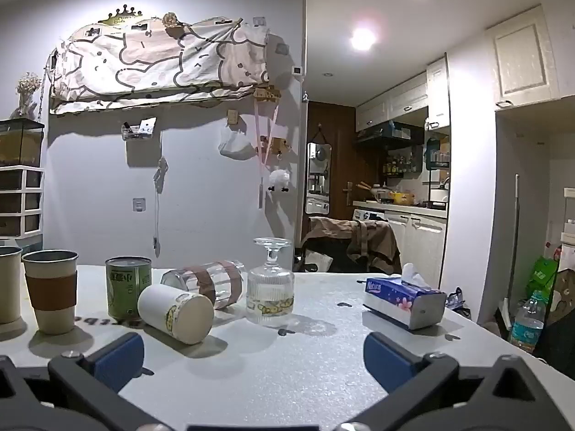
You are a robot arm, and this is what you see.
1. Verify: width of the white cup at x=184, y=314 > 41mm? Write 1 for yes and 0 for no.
1
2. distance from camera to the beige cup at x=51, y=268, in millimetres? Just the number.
373
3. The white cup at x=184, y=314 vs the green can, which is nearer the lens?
white cup
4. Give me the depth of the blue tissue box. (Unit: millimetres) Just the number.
467
